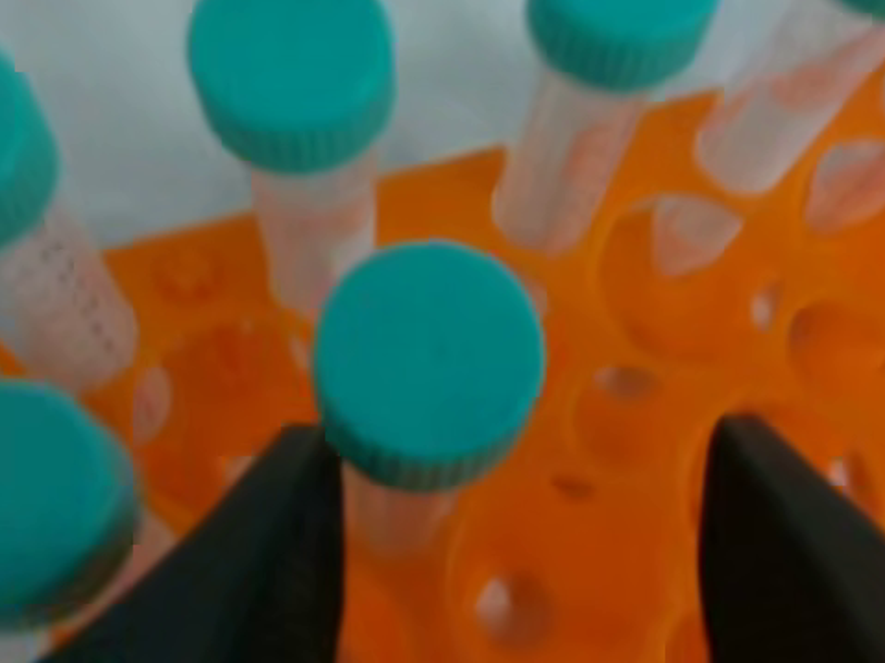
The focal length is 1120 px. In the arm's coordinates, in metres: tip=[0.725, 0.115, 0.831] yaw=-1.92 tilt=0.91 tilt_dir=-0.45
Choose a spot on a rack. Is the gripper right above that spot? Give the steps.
Rack: at (821, 333)
Where the gripper would land: (449, 632)
Offset right in the image ≈ 0.055 m
Offset up in the image ≈ 0.038 m
Image right, in the arm's axes = (cos(yaw), sin(yaw)) = (cos(-1.92), sin(-1.92)) = (-0.342, -0.940)
Image up, in the arm's axes = (-sin(yaw), cos(yaw)) = (0.940, -0.342)
Move = offset right × image right + offset up × image up = 0.055 × (-0.342, -0.940) + 0.038 × (0.940, -0.342) = (0.017, -0.065) m
New position = tip + move = (0.725, 0.115) + (0.017, -0.065) = (0.742, 0.050) m
Distance to move = √(0.017² + (-0.065)²) = 0.067 m
Lined up (within 0.02 m)? 0.067 ≥ 0.02, so no
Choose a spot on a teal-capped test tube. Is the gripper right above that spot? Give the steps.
Teal-capped test tube: at (425, 357)
Where the gripper would land: (449, 632)
Offset right in the image ≈ -0.015 m
Offset up in the image ≈ 0.000 m
Image right, in the arm's axes = (cos(yaw), sin(yaw)) = (cos(-1.92), sin(-1.92)) = (-0.342, -0.940)
Image up, in the arm's axes = (-sin(yaw), cos(yaw)) = (0.940, -0.342)
Move = offset right × image right + offset up × image up = -0.015 × (-0.342, -0.940) + 0.000 × (0.940, -0.342) = (0.005, 0.014) m
New position = tip + move = (0.725, 0.115) + (0.005, 0.014) = (0.730, 0.129) m
Distance to move = √(0.005² + 0.014²) = 0.015 m
Lined up (within 0.02 m)? 0.015 < 0.02, so yes
